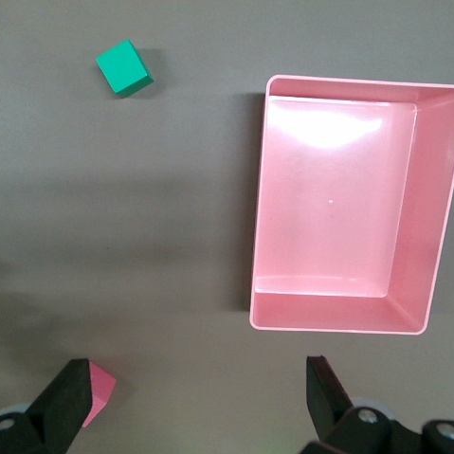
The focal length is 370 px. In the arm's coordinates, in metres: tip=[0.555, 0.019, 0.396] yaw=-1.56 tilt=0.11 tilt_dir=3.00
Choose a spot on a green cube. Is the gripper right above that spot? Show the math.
Green cube: at (122, 66)
Where the gripper would land: (217, 209)
Gap right in the image ≈ -0.114 m
Gap up in the image ≈ 0.191 m
Image right, in the arm's axes = (cos(yaw), sin(yaw)) = (cos(-1.56), sin(-1.56)) = (0.011, -1.000)
Image up, in the arm's axes = (-sin(yaw), cos(yaw)) = (1.000, 0.011)
Move = gap right × image right + gap up × image up = -0.114 × (0.011, -1.000) + 0.191 × (1.000, 0.011) = (0.190, 0.116) m
New position = tip + move = (0.555, 0.019) + (0.190, 0.116) = (0.745, 0.135) m
Distance to move = √(0.190² + 0.116²) = 0.223 m
Lined up (within 0.02 m)? 0.223 ≥ 0.02, so no
